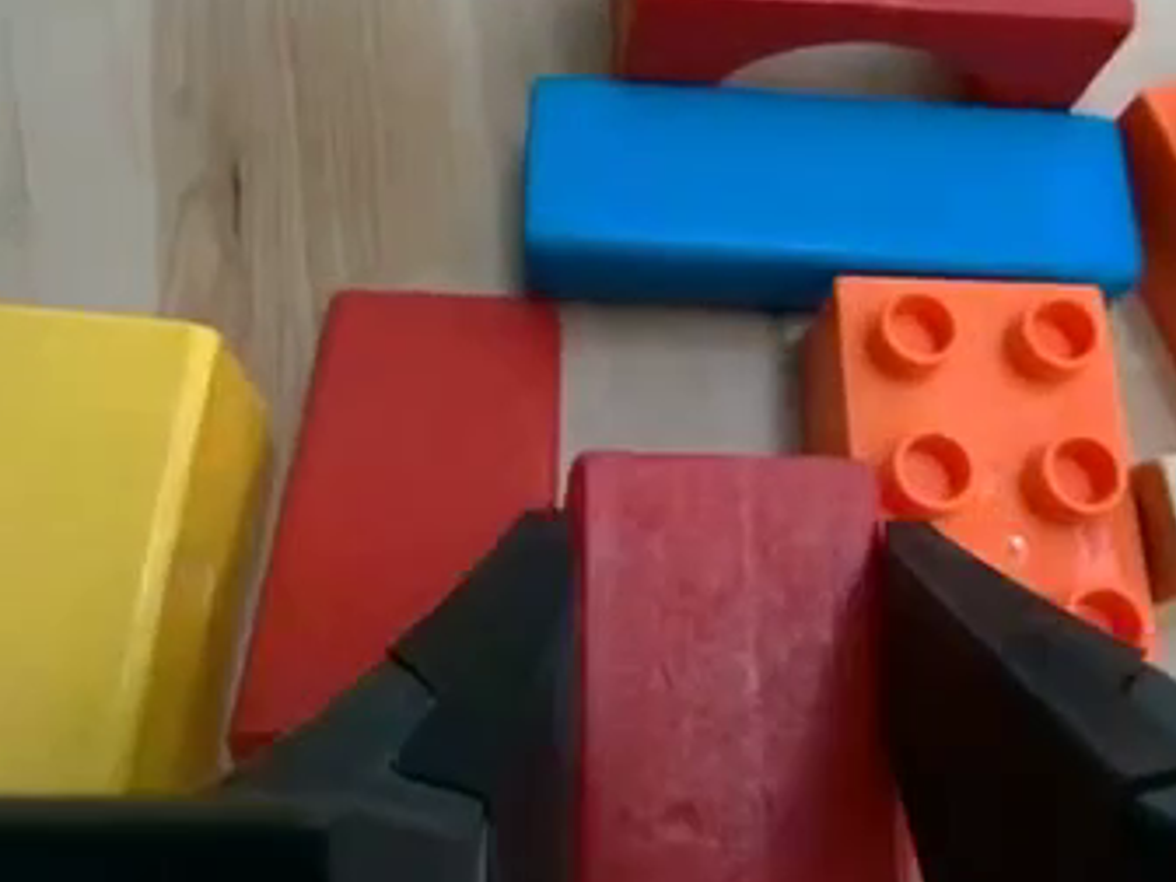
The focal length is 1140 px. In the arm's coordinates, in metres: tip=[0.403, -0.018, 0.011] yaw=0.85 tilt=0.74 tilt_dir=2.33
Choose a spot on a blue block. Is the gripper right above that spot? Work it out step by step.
Blue block: pixel (715, 194)
Where the gripper would land: (732, 570)
Offset right in the picture ≈ 0.000 m
Offset up in the picture ≈ 0.043 m
Picture right, in the arm's axes = (cos(yaw), sin(yaw)) = (cos(0.85), sin(0.85)) = (0.660, 0.751)
Picture up, in the arm's axes = (-sin(yaw), cos(yaw)) = (-0.751, 0.660)
Move = offset right × picture right + offset up × picture up = 0.000 × (0.660, 0.751) + 0.043 × (-0.751, 0.660) = (-0.032, 0.028) m
Goal = tip + move = (0.403, -0.018) + (-0.032, 0.028) = (0.371, 0.010) m
Length of the move = √((-0.032)² + 0.028²) = 0.043 m
Lined up (within 0.02 m)? 0.043 ≥ 0.02, so no
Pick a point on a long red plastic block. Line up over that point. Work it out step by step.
Long red plastic block: pixel (425, 456)
Where the gripper would land: (732, 570)
Offset right in the picture ≈ -0.030 m
Offset up in the picture ≈ 0.013 m
Picture right, in the arm's axes = (cos(yaw), sin(yaw)) = (cos(0.85), sin(0.85)) = (0.660, 0.751)
Picture up, in the arm's axes = (-sin(yaw), cos(yaw)) = (-0.751, 0.660)
Move = offset right × picture right + offset up × picture up = -0.030 × (0.660, 0.751) + 0.013 × (-0.751, 0.660) = (-0.030, -0.014) m
Goal = tip + move = (0.403, -0.018) + (-0.030, -0.014) = (0.373, -0.032) m
Length of the move = √((-0.030)² + (-0.014)²) = 0.033 m
Lined up already (within 0.02 m)? 0.033 ≥ 0.02, so no
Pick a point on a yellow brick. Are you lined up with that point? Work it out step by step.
Yellow brick: pixel (29, 530)
Where the gripper would land: (732, 570)
Offset right in the picture ≈ -0.063 m
Offset up in the picture ≈ 0.001 m
Picture right, in the arm's axes = (cos(yaw), sin(yaw)) = (cos(0.85), sin(0.85)) = (0.660, 0.751)
Picture up, in the arm's axes = (-sin(yaw), cos(yaw)) = (-0.751, 0.660)
Move = offset right × picture right + offset up × picture up = -0.063 × (0.660, 0.751) + 0.001 × (-0.751, 0.660) = (-0.042, -0.047) m
Goal = tip + move = (0.403, -0.018) + (-0.042, -0.047) = (0.361, -0.065) m
Length of the move = √((-0.042)² + (-0.047)²) = 0.063 m
Lined up (within 0.02 m)? 0.063 ≥ 0.02, so no
